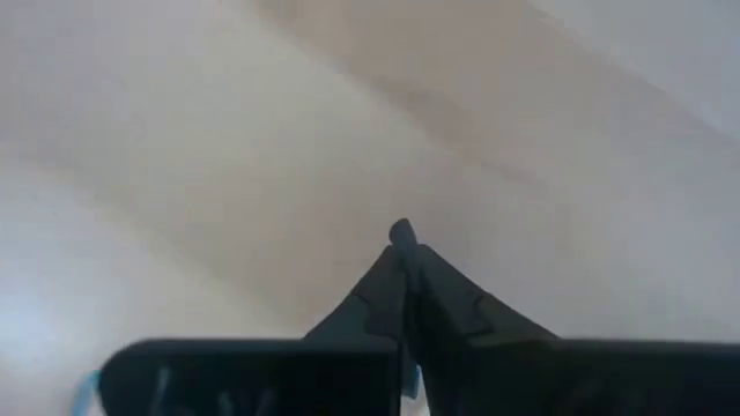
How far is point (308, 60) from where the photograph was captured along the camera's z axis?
0.121 metres

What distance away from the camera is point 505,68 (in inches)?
4.47

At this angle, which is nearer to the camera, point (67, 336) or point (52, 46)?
point (52, 46)

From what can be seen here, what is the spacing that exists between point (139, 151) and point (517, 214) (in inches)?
5.25

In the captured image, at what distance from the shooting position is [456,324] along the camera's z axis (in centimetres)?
6.6

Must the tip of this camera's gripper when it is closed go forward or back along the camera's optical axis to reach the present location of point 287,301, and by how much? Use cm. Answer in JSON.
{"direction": "forward", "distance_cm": 2.9}

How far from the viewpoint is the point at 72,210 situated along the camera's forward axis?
143mm

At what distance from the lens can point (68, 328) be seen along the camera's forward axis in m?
0.154

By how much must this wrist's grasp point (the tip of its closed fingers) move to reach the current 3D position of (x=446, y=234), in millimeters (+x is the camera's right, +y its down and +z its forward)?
(15, -10, 16)

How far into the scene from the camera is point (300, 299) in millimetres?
137

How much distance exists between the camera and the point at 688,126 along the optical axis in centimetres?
11.0

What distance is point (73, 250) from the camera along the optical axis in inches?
5.75

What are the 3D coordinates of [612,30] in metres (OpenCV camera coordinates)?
(0.070, -0.052, 0.108)

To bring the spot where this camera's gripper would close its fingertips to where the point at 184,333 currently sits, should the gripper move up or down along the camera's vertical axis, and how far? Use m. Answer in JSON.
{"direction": "down", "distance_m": 0.031}

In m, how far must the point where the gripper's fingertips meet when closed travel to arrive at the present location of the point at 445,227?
0.025

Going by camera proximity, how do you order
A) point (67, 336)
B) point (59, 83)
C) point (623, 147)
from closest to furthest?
point (623, 147) → point (59, 83) → point (67, 336)

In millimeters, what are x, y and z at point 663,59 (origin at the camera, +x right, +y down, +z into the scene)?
(85, -43, 108)

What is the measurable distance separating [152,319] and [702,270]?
7.66 inches

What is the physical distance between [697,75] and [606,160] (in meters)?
0.033

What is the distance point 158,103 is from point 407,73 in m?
0.086

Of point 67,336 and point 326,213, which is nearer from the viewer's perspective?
point 326,213

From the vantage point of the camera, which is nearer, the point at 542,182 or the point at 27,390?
the point at 542,182

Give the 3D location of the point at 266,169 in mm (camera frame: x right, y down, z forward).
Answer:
(-36, -13, 129)

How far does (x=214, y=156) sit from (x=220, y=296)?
52 millimetres

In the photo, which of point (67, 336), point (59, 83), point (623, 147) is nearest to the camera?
point (623, 147)

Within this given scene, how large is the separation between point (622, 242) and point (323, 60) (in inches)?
4.39

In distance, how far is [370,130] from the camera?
4.81 inches
